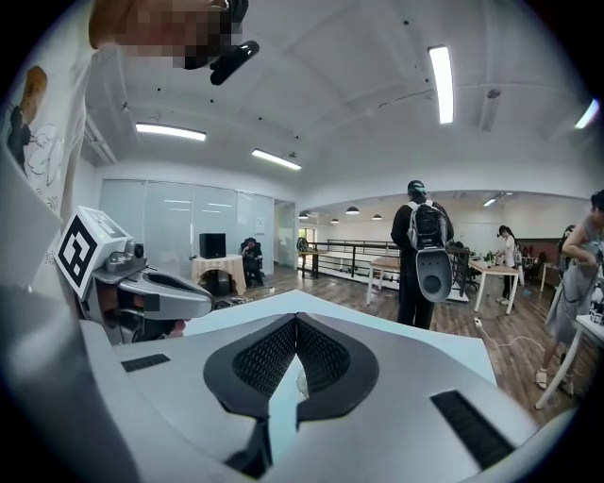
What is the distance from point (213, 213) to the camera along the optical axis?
9.911 ft

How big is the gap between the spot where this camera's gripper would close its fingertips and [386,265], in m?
2.206

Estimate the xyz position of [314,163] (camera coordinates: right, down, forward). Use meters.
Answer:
(0.475, -2.410, 4.064)

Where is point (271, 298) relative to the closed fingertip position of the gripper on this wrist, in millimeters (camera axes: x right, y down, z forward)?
(-180, 327, 801)

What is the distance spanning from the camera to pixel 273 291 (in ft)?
9.072

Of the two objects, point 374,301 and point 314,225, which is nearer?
point 374,301

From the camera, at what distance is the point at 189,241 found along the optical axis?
2683 mm

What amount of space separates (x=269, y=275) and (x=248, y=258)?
3.393 ft

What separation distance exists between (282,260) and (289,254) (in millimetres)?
374

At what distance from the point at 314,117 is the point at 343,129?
28.91 inches

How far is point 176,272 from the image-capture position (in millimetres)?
2485

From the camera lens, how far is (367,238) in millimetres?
4809

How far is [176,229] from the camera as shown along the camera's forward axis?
2.486 m

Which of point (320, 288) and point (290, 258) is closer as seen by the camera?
point (320, 288)

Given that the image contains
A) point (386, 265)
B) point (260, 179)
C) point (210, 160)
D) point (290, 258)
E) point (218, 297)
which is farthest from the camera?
point (290, 258)

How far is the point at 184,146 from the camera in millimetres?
2372

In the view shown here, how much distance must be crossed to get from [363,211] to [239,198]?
4.070m

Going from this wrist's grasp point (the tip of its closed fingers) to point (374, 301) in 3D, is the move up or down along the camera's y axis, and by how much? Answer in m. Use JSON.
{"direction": "down", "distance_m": 1.002}

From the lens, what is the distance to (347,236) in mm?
5285

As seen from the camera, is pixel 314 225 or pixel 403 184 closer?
pixel 403 184

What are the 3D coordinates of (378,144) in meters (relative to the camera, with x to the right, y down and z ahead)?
(1.774, -2.165, 2.580)

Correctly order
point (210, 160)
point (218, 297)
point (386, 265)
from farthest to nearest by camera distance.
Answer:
point (210, 160) > point (218, 297) > point (386, 265)

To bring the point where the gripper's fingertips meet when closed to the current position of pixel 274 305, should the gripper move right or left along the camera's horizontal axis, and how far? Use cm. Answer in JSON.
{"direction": "left", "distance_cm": 14.7}

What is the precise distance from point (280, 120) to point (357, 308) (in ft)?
12.616

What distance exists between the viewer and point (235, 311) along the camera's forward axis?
27.94 inches

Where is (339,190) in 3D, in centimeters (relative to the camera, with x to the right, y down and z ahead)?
(105.1, -136.3, 356.1)

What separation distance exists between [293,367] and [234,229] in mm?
3455
